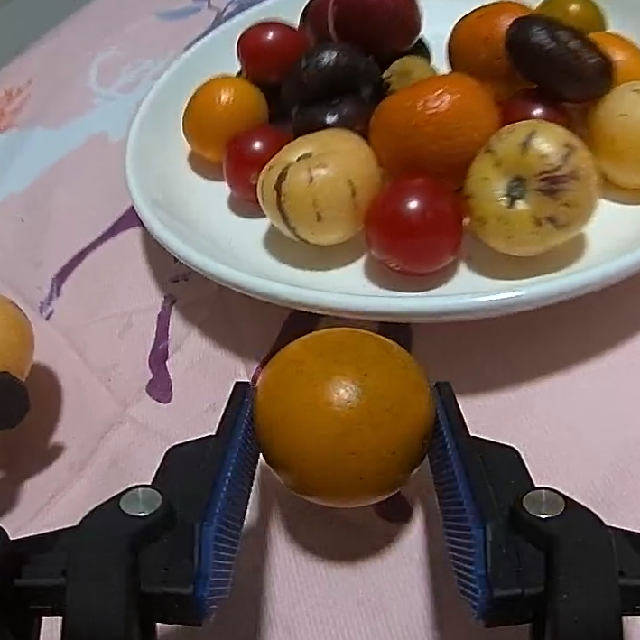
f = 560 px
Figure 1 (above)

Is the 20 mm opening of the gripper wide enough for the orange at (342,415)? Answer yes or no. no
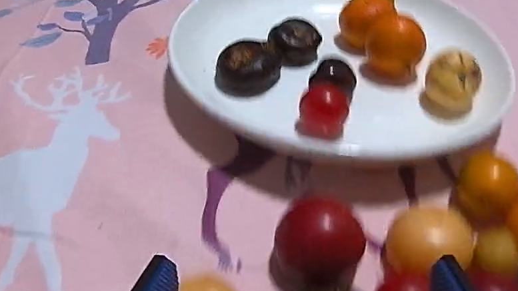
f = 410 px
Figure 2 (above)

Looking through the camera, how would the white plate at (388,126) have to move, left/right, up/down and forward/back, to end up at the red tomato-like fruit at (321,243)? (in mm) 47 mm to the left, then 56 mm down, then 91 mm back
